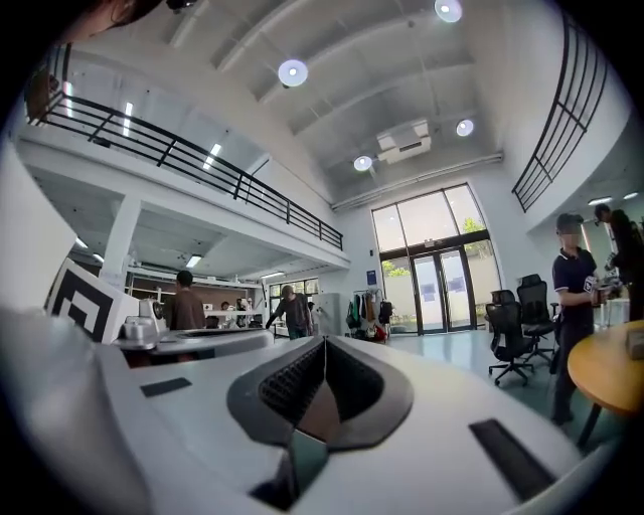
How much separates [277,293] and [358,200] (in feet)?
18.34

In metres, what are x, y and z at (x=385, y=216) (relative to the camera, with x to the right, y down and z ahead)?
(2.175, -1.569, 5.035)

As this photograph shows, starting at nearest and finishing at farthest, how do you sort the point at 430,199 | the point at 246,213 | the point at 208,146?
the point at 246,213 → the point at 208,146 → the point at 430,199

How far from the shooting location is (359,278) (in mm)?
4875

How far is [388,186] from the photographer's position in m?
4.41

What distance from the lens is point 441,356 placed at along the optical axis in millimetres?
2203

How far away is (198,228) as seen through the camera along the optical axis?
241.1cm

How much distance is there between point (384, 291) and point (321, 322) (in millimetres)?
2295

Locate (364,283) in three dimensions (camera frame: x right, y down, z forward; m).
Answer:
(1.292, 0.714, 4.740)

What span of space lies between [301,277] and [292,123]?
5474mm

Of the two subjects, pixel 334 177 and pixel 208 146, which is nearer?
pixel 208 146

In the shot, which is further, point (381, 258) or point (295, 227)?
point (381, 258)

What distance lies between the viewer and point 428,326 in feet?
12.27

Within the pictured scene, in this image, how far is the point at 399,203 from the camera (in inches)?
189.74

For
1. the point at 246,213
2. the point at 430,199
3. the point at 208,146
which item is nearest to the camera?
the point at 246,213

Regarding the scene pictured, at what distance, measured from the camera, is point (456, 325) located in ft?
10.78

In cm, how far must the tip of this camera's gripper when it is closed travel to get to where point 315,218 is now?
433.0

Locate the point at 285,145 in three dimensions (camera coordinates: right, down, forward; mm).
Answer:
(-1137, -3357, 3692)

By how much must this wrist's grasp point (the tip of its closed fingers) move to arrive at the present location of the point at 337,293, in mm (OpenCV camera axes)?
(462, 1070, 5068)

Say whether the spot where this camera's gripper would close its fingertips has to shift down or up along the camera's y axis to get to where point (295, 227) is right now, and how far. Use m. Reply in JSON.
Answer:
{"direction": "up", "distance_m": 0.778}

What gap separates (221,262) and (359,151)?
5713 millimetres

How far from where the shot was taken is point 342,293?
5086mm

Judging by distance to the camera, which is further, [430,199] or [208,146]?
[430,199]

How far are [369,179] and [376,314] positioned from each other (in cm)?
467.7

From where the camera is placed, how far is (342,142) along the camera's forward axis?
406.0cm

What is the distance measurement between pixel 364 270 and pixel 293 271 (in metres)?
2.97

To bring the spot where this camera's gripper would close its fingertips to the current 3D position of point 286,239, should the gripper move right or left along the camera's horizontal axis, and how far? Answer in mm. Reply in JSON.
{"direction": "left", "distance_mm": 776}
